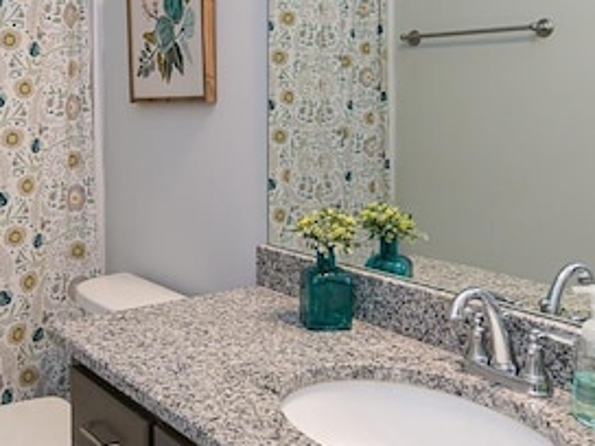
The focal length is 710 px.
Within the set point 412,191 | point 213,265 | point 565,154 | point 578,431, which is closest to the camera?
point 578,431

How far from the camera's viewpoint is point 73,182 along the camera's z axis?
2.32 metres

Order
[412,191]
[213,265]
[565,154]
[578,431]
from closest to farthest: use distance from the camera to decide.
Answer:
[578,431]
[565,154]
[412,191]
[213,265]

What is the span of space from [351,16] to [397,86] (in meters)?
0.19

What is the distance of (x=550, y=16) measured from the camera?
1211 mm

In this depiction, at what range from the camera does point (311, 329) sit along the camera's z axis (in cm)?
141

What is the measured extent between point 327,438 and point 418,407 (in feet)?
0.52

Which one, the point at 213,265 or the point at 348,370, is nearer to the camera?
the point at 348,370

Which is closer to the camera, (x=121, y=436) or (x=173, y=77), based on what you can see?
(x=121, y=436)

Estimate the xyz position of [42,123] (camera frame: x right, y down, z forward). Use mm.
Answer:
(-832, -324, 2220)

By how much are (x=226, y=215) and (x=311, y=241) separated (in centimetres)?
40

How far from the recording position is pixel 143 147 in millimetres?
2162

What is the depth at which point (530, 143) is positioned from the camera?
1.26 meters

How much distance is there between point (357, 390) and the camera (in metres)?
1.23

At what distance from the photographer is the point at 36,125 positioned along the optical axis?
220 cm

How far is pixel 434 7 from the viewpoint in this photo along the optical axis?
54.2 inches

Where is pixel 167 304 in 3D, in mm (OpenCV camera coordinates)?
(-287, 178, 1535)

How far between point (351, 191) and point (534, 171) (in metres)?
0.41

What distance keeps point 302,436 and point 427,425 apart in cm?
30

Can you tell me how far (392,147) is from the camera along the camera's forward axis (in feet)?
4.84

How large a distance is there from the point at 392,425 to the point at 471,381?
144 mm

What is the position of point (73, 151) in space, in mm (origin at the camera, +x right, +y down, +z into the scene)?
(-755, -239, 2306)
